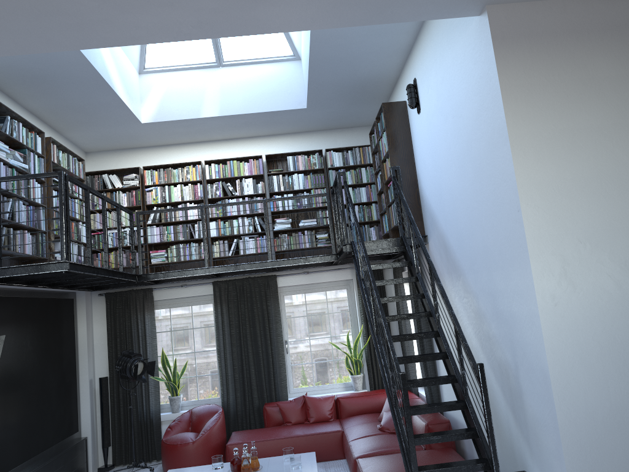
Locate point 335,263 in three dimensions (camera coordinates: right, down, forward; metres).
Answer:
(0.30, 0.71, 7.81)

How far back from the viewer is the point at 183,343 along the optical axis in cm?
799

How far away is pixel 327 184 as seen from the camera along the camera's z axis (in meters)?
8.31

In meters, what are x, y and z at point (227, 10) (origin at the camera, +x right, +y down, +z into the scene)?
(-0.57, -1.32, 3.54)

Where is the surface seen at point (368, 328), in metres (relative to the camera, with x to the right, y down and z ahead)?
(0.78, 1.64, 7.83)

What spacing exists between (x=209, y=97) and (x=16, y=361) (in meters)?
3.94

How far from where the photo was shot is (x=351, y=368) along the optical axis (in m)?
7.89

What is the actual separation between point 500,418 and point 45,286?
512cm

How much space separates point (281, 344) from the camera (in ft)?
25.7

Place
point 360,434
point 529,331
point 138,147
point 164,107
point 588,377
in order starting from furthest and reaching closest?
point 138,147, point 164,107, point 360,434, point 529,331, point 588,377

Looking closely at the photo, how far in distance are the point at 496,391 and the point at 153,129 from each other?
5.54m

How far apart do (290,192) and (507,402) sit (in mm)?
4672

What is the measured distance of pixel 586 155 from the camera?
3.67 meters

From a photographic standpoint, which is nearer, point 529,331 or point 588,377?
point 588,377

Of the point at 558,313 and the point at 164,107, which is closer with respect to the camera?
the point at 558,313

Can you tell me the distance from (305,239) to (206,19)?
4.64 m

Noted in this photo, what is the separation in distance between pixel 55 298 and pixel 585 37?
6.53 meters

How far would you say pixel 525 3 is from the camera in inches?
151

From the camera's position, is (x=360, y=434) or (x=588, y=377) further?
(x=360, y=434)

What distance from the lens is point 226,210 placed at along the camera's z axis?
7.92 meters

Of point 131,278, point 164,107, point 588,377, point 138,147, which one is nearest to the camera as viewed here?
point 588,377

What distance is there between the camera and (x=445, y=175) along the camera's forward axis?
5.19 meters

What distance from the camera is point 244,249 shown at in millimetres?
7844
